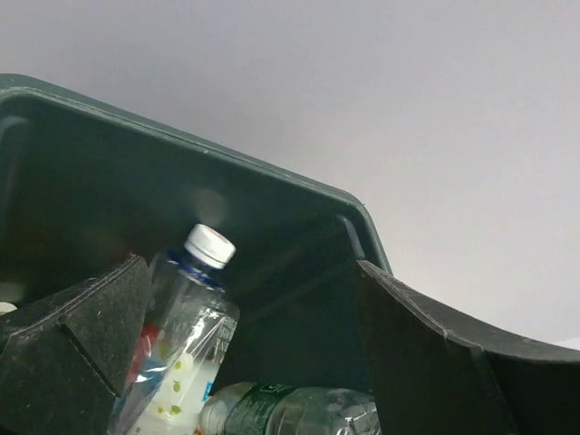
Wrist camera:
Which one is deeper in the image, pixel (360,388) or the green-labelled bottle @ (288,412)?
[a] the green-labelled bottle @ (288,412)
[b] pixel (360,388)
b
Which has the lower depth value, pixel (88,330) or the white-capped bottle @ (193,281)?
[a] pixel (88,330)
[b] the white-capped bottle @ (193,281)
a
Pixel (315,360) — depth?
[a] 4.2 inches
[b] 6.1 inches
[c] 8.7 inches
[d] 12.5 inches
d
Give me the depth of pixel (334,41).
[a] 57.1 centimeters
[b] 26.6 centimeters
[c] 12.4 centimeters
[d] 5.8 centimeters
b
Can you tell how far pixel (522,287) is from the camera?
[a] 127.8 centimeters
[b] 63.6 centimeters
b
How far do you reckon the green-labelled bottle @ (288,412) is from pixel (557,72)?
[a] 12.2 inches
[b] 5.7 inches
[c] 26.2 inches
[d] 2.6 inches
a
